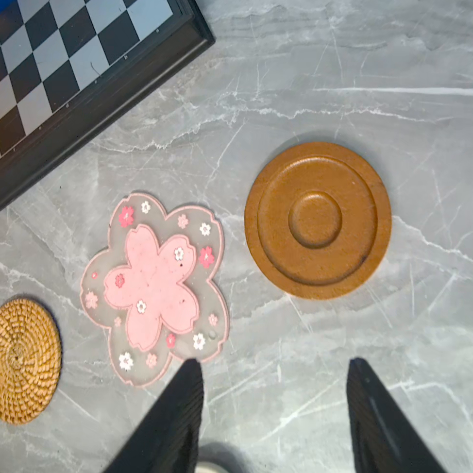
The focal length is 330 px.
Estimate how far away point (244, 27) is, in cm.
29.3
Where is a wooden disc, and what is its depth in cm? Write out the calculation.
Location: (317, 220)
Endpoints: (283, 289), (352, 152)
Apparent size = √((352 - 283)² + (289 - 152)²) = 153 px
Real size ≈ 10.8 cm
Distance from the camera = focal length · real size / apparent size = 330 · 10.8 / 153 = 23.3 cm
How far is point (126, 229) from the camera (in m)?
0.303
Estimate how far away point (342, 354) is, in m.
0.235
